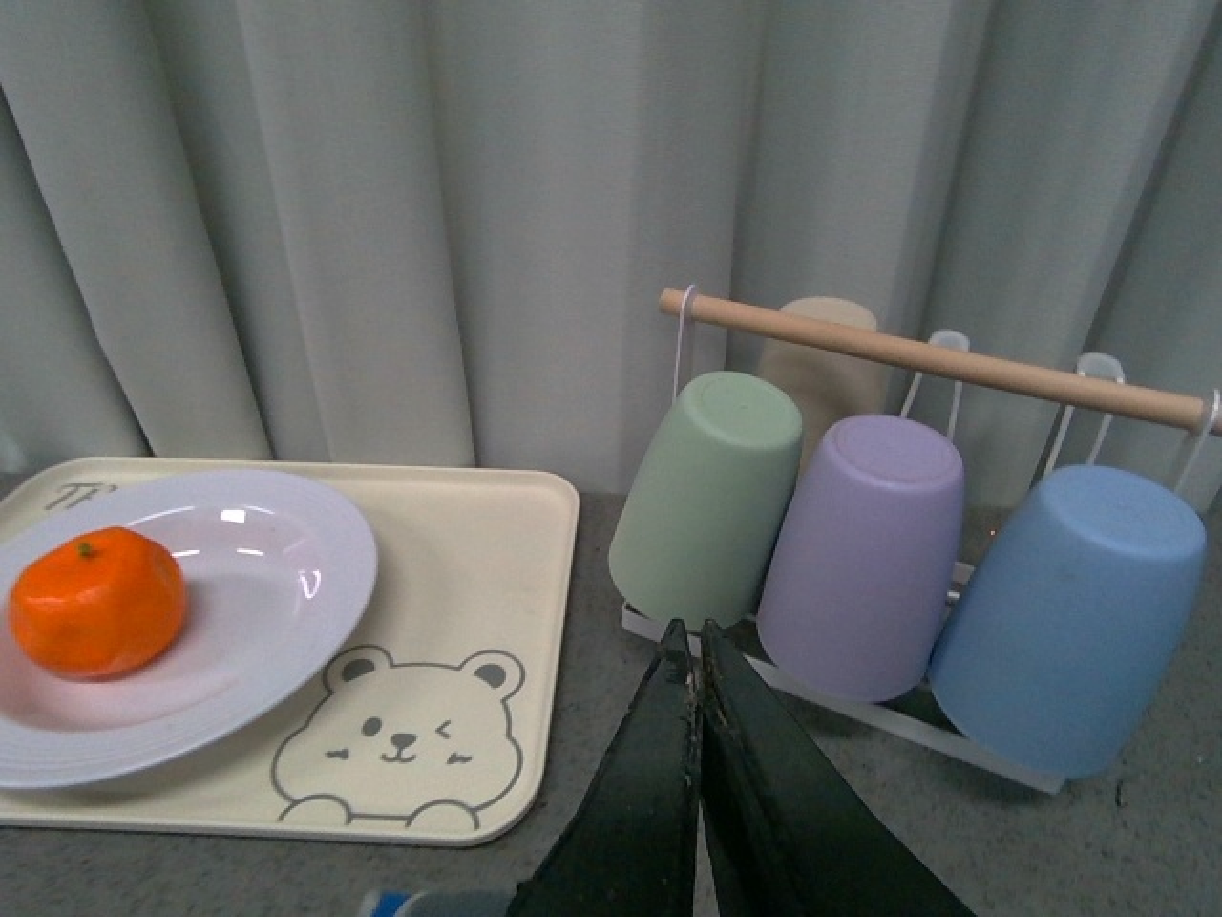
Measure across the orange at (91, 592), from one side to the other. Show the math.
Physical size ≈ 7.1 cm
Opposite edges: (67, 543), (130, 670)
Size in pixels = √((130 - 67)² + (670 - 543)²) = 142 px
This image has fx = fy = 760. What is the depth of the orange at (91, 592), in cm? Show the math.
Distance from the camera = focal length · physical size / size in pixels = 760 · 7.1 / 142 = 38.0 cm
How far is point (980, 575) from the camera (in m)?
0.296
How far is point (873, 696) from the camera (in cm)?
32.1
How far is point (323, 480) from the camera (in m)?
0.546
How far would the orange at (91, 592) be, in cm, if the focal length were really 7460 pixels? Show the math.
Distance from the camera = focal length · physical size / size in pixels = 7460 · 7.1 / 142 = 373.0 cm
